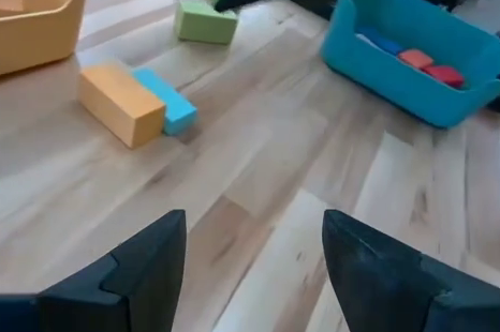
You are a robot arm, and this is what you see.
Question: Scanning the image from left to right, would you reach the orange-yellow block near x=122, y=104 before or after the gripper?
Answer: before

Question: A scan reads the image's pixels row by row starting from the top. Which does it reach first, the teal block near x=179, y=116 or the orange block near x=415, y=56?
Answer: the orange block

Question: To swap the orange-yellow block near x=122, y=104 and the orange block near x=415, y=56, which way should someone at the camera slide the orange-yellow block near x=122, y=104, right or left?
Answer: right

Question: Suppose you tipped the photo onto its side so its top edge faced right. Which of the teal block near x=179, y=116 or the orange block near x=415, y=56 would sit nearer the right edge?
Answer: the orange block

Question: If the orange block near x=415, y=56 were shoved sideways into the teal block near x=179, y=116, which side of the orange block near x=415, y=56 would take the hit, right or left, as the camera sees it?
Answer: left

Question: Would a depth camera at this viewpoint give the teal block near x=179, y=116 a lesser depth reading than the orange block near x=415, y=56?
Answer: yes

